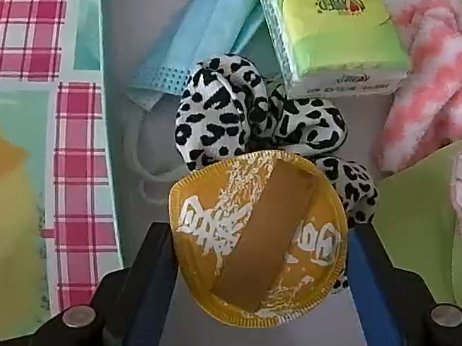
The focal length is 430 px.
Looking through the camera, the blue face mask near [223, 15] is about 7 inches away.
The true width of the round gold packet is 2 inches.
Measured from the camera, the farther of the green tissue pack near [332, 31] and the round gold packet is the green tissue pack.
